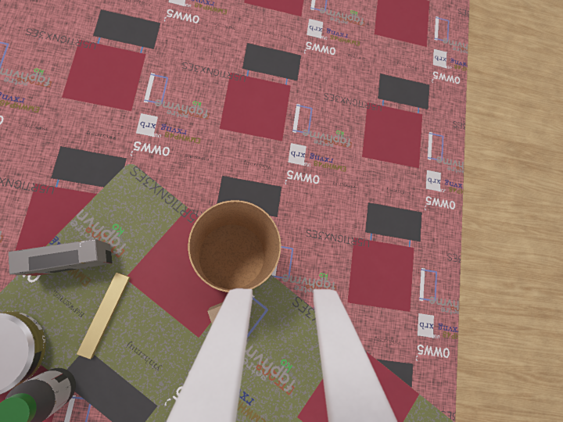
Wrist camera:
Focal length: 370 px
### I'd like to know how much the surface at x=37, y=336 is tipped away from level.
About 90°

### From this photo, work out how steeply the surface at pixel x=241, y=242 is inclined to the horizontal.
About 0°

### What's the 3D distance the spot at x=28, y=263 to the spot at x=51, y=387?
About 13 cm

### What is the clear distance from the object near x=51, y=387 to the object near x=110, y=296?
About 2 cm

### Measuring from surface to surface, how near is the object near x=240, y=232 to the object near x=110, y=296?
About 8 cm

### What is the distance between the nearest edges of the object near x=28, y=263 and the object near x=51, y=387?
About 11 cm

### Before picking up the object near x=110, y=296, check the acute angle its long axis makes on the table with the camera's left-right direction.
About 69°

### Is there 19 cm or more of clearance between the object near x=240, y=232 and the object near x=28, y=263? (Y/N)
N

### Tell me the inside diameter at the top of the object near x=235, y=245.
About 8 cm

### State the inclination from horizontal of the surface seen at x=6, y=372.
About 0°

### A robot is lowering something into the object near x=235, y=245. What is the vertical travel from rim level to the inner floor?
About 14 cm

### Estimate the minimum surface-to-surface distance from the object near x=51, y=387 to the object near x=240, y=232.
About 18 cm

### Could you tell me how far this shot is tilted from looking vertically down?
About 15°

